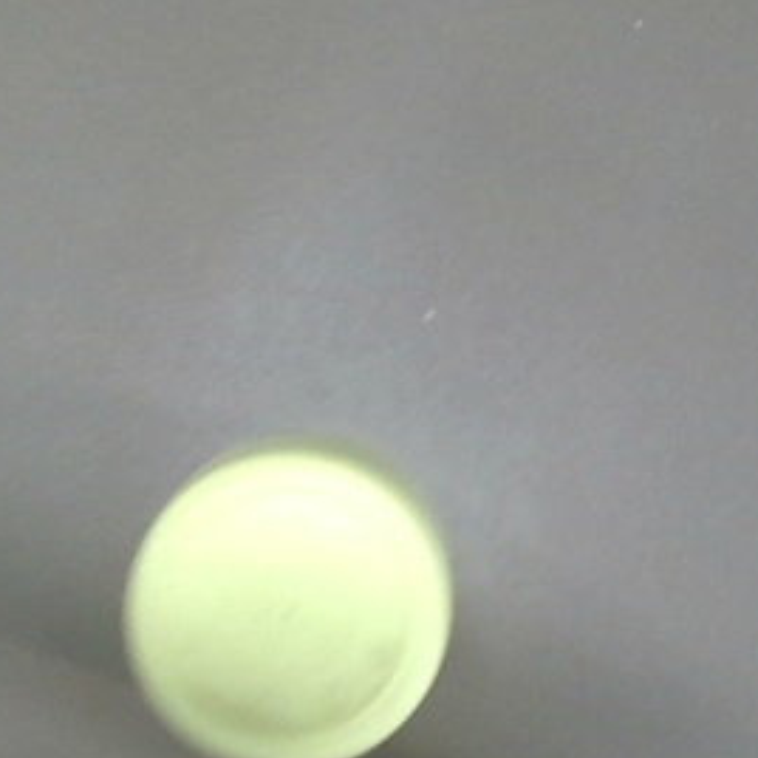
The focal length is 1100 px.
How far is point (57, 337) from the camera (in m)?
0.273
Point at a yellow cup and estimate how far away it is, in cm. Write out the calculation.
Location: (284, 606)
Edges: (143, 538), (434, 683)
Apparent size = sqrt((434 - 143)^2 + (683 - 538)^2) = 325 px
Real size: about 5.7 cm
Distance from the camera = focal length * real size / apparent size = 1100 * 5.7 / 325 = 19.3 cm
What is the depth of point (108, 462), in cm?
27.3
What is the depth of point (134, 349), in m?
0.274
